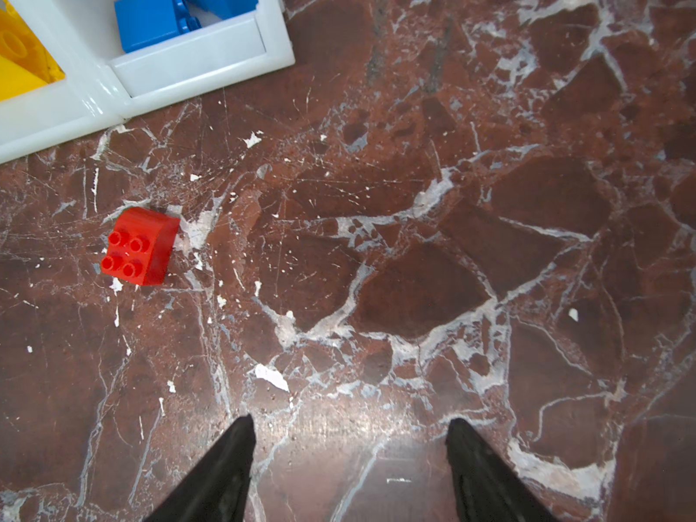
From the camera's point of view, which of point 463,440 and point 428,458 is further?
point 428,458

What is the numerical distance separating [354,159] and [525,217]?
0.12 metres

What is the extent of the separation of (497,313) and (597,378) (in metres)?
0.07

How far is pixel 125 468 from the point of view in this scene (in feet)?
0.69

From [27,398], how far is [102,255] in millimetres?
116

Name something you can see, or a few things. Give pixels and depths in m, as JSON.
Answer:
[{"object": "containers", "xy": [188, 55], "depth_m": 0.177}, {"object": "loose red lego", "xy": [141, 250], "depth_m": 0.193}]

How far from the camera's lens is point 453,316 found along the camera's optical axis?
0.640ft

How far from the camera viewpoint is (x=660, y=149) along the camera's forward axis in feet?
0.62

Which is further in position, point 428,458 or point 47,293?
point 47,293

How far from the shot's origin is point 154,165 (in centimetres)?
22.0

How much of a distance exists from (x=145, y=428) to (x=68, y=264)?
13.0cm

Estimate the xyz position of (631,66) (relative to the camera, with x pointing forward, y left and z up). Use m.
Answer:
(0.192, -0.185, 0.119)

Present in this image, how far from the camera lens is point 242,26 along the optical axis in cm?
17.2

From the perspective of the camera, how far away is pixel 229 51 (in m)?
0.18

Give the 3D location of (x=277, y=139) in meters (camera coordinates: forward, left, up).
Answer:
(0.212, 0.051, 0.082)

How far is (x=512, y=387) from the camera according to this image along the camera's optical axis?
0.19 meters

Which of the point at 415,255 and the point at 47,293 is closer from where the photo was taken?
the point at 415,255

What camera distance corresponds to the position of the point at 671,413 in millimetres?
180
